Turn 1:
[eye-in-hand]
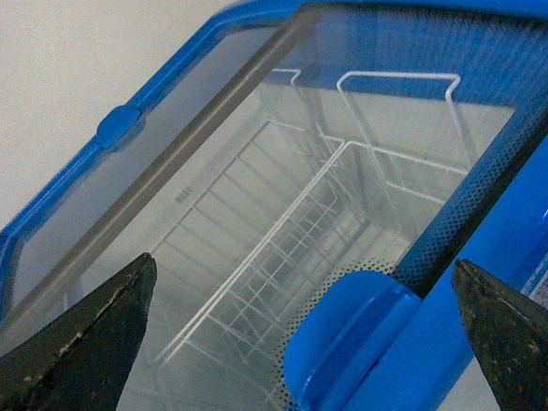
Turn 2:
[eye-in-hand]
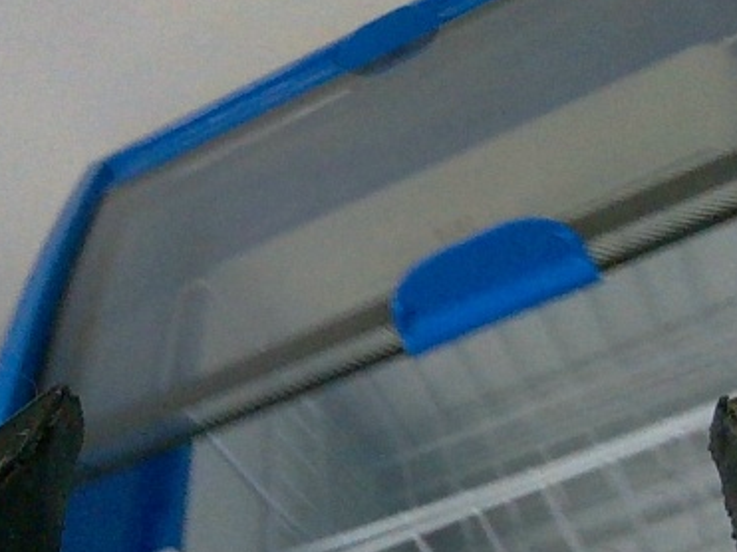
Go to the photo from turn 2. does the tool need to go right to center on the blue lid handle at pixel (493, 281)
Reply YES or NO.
YES
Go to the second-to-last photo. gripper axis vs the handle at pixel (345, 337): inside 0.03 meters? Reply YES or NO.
NO
